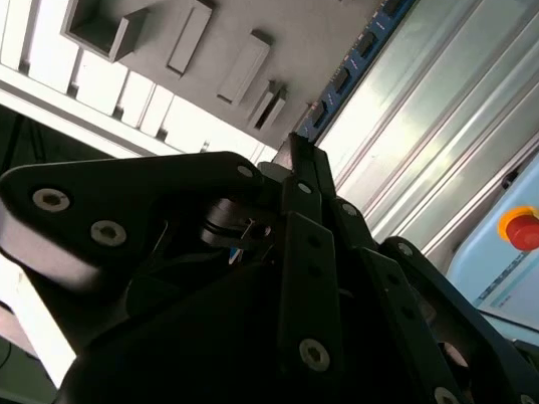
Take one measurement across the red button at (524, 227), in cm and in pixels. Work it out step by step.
True size ≈ 2.9 cm
Edge pixels: (519, 216), (535, 248)
Size in the image = √((535 - 519)² + (248 - 216)²) = 36 px
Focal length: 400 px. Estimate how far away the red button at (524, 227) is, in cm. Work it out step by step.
Depth = focal length × true size / size in the image = 400 × 2.9 / 36 = 32.2 cm
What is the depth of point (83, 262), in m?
0.066
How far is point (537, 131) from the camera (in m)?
0.328
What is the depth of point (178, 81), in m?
0.312
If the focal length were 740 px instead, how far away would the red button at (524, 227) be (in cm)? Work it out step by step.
Depth = focal length × true size / size in the image = 740 × 2.9 / 36 = 59.6 cm
